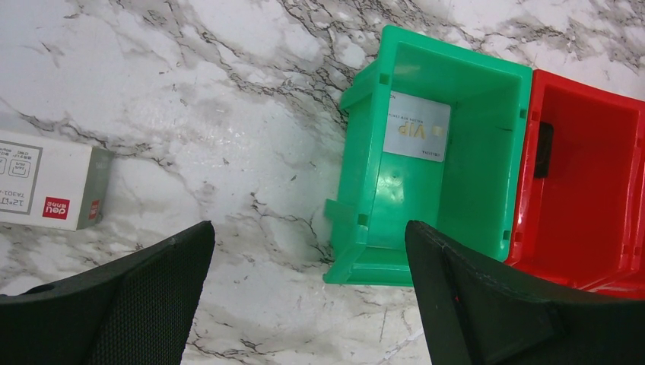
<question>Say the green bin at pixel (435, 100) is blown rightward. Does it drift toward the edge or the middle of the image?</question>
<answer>The edge</answer>
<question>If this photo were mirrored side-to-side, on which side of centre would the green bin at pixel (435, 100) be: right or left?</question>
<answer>Left</answer>
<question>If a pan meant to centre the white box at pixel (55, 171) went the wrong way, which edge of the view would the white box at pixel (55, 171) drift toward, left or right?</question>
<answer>Left</answer>
